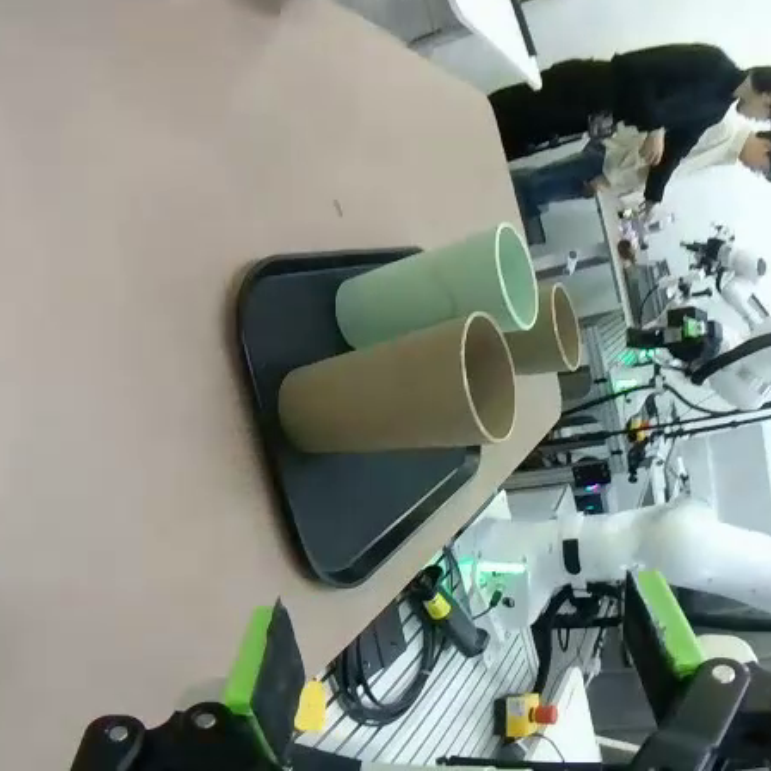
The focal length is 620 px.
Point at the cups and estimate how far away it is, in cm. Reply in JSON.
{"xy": [431, 298], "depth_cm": 47.3}
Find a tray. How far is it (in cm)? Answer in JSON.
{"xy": [351, 511], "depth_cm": 48.4}
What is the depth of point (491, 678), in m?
0.966
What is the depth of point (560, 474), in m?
2.435
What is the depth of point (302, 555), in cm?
43.0
